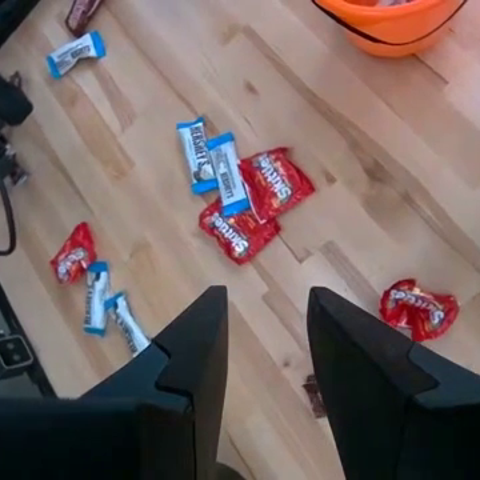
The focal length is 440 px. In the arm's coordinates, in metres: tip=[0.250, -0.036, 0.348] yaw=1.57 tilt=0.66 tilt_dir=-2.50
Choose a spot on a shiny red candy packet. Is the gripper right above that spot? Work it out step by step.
Shiny red candy packet: pixel (422, 311)
Going straight down, the gripper lands at: (396, 305)
Gap right in the picture ≈ 0.022 m
Gap up in the picture ≈ -0.005 m
Picture right, in the arm's axes = (cos(yaw), sin(yaw)) = (cos(1.57), sin(1.57)) = (0.001, 1.000)
Picture up, in the arm's axes = (-sin(yaw), cos(yaw)) = (-1.000, 0.001)
Move = gap right × picture right + gap up × picture up = 0.022 × (0.001, 1.000) + (-0.005) × (-1.000, 0.001) = (0.005, 0.022) m
Goal = tip + move = (0.250, -0.036) + (0.005, 0.022) = (0.255, -0.014) m
Distance to move = √(0.005² + 0.022²) = 0.023 m
Lined up (within 0.02 m)? 0.023 ≥ 0.02, so no
